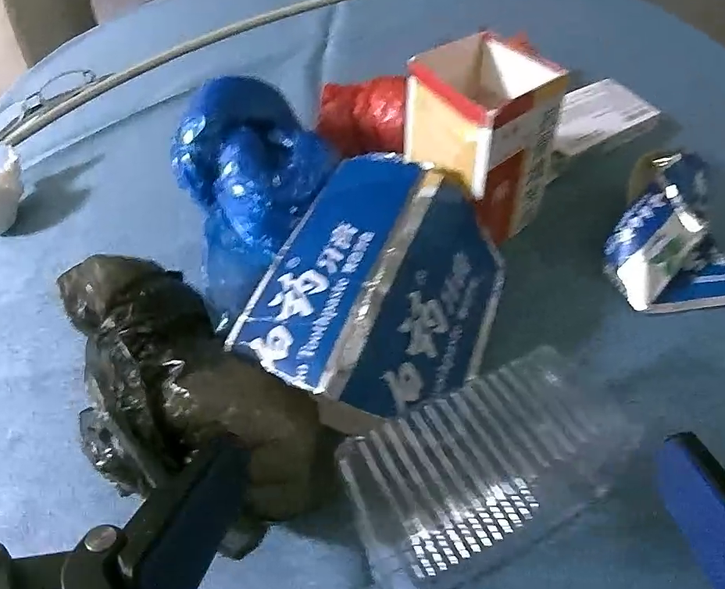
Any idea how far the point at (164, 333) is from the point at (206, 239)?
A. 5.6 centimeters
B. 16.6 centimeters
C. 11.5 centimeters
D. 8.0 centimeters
A
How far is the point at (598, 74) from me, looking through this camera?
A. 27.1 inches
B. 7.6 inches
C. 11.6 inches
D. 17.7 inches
C
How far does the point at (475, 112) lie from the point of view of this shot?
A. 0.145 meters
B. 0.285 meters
A
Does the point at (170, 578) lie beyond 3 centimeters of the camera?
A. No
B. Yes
B
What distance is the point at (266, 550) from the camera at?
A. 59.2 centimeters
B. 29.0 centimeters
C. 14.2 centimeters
C
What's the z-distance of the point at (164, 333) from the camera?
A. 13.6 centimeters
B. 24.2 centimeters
A
